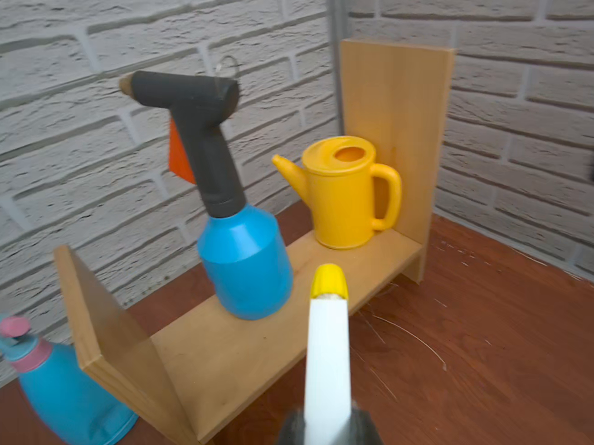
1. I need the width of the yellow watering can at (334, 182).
11.0 centimetres
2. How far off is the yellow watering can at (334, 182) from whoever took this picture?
37.8 centimetres
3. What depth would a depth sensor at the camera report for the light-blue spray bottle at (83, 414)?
32.0 centimetres
